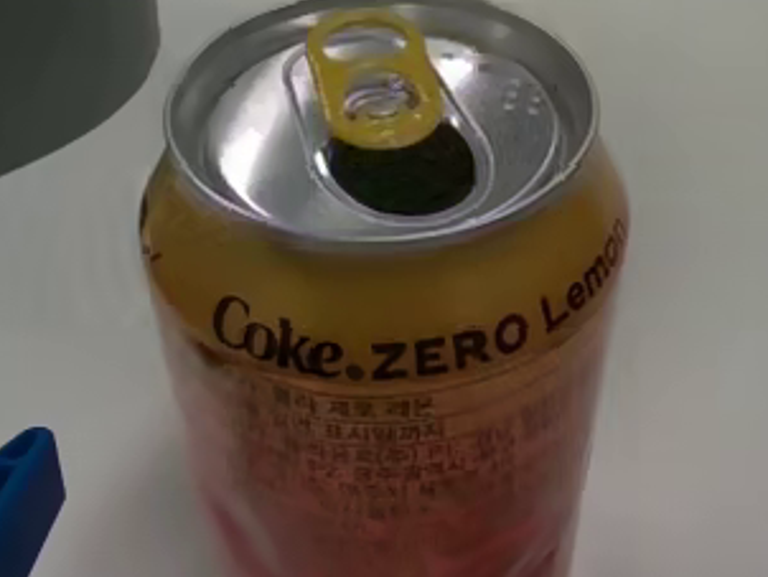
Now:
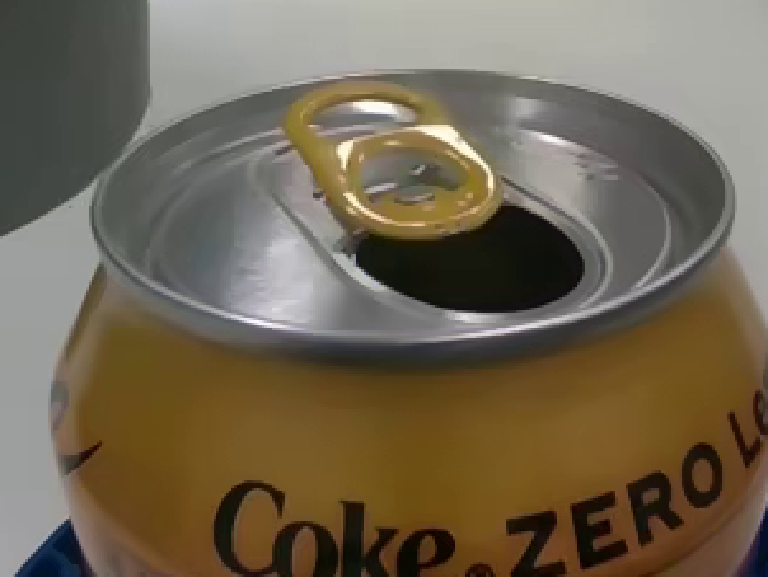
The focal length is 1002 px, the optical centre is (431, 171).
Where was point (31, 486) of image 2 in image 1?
[68, 347]
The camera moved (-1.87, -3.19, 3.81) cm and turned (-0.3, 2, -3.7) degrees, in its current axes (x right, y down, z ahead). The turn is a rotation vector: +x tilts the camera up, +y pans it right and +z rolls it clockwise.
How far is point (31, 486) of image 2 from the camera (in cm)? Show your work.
Match in image 1: (68, 347)
Lens distortion: small
Without the rotation = (68, 347) rotated by (0.3, -2, 3.7) degrees = (18, 319)
Parallax in y = 319 − 486 = -167 px
Pixels from centre = 319 − 171 = 148 px
Depth = (focal length × move down − pixels from centre × move ahead) ÷ parallax = (1002 × (-3.19) − 148 × 3.81) ÷ (-167) = (-3196.38 − 563.88) ÷ (-167) = -3760.26 ÷ (-167) = 22.5 cm
